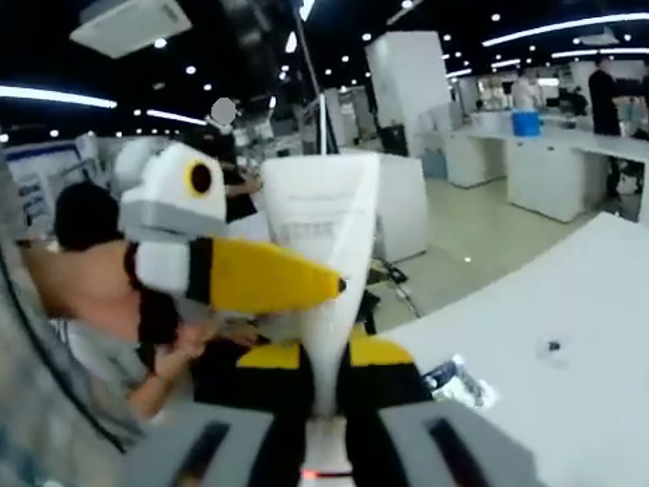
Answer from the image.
> The packet at (459, 383) — depth, in centimeters? Write numbers in words.
thirty-five centimetres
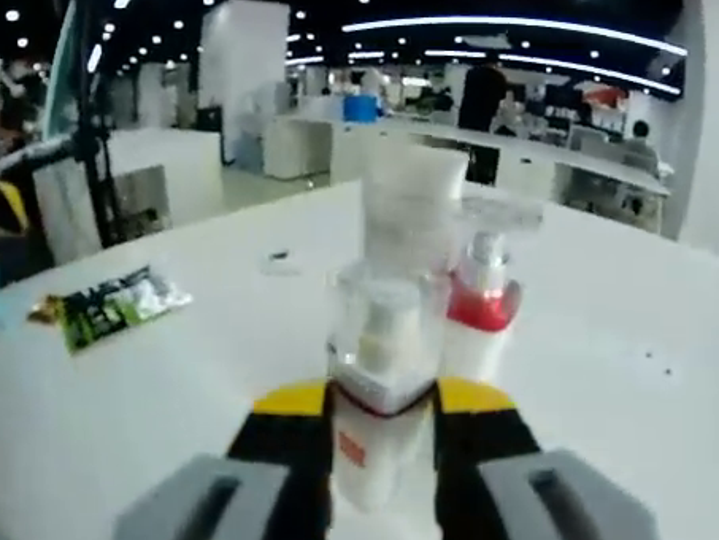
> The red-collared bottle at (481, 305) — depth, in centimeters? Write numbers in words.
thirteen centimetres
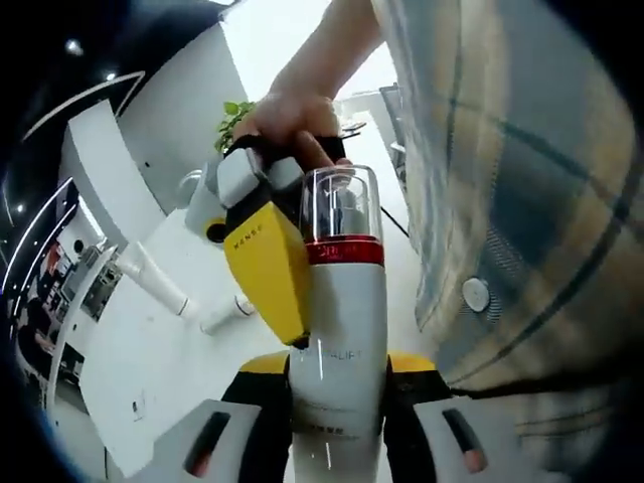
> The white bottle at (340, 332) — depth, in centimeters? Write numbers in words.
seven centimetres
